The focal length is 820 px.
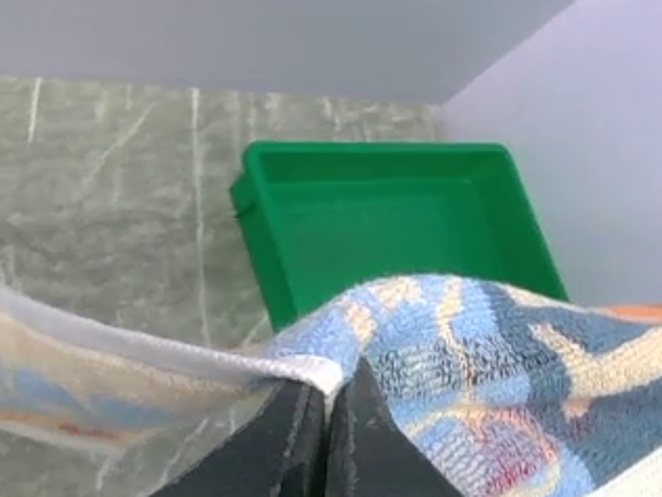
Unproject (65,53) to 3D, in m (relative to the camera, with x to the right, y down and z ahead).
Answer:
(-0.215, -0.158, 0.682)

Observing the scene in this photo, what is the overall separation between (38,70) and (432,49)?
1.318 feet

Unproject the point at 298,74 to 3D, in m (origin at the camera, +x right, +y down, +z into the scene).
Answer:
(-0.032, -0.176, 0.839)

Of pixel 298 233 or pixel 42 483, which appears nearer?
pixel 42 483

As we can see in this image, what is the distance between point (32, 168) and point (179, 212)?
12.7cm

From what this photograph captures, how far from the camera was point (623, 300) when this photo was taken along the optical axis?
2.817ft

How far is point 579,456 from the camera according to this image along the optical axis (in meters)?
0.177

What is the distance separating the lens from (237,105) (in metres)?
0.817

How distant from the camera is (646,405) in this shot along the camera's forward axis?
0.190 m

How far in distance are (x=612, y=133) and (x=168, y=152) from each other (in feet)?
1.501

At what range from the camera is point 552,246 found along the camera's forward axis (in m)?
0.923

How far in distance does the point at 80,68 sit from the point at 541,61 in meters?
0.496

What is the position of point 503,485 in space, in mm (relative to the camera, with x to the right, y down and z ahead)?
(35, 48, 162)

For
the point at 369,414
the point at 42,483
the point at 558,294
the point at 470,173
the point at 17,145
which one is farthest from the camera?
the point at 470,173

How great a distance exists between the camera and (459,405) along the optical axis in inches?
6.41

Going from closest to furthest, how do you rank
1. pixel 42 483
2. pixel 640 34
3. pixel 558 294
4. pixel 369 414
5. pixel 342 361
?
pixel 369 414 < pixel 342 361 < pixel 42 483 < pixel 640 34 < pixel 558 294

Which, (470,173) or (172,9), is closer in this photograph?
(172,9)

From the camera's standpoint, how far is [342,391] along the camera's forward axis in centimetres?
12.1

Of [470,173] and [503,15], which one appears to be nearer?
[503,15]

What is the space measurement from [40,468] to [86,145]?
27.0cm

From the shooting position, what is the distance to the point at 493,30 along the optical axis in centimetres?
87.8

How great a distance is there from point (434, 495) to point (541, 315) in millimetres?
106

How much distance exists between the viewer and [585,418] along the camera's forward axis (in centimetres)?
18.0
